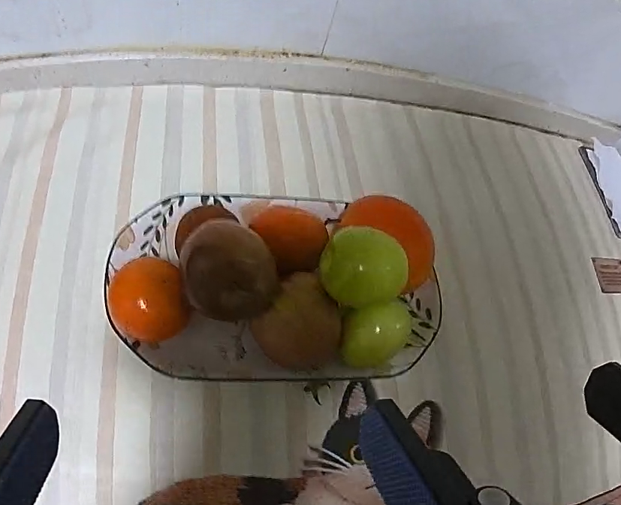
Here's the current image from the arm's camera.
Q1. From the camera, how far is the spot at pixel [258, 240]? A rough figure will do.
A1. About 0.30 m

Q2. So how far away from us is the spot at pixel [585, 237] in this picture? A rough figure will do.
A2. About 0.54 m

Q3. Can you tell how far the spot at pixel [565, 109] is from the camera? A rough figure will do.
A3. About 0.60 m

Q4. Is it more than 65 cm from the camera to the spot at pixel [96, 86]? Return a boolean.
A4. False

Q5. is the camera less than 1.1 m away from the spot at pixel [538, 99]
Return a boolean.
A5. True

